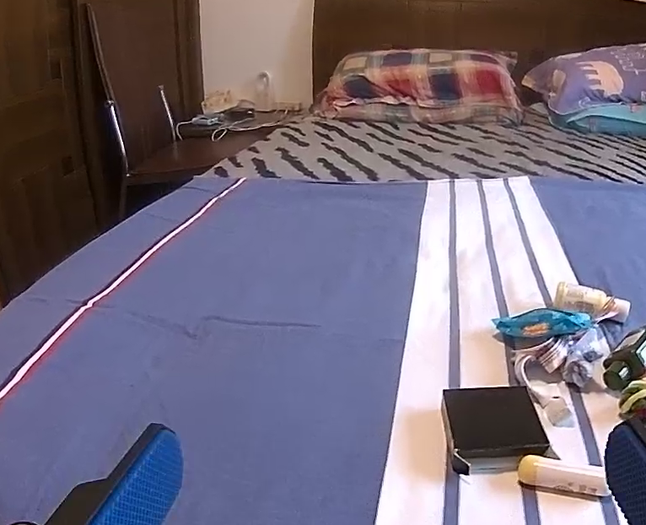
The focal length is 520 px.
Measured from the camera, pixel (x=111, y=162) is 1640 mm away.
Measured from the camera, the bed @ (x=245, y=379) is 461 mm away.
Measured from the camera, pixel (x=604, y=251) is 641 mm away.
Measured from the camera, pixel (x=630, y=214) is 762 mm away.
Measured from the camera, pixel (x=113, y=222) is 1725 mm away.
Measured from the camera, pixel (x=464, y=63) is 1549 mm away.
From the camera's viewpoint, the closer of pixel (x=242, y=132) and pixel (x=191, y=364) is pixel (x=191, y=364).
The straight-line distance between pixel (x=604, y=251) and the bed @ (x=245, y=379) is 505 mm.
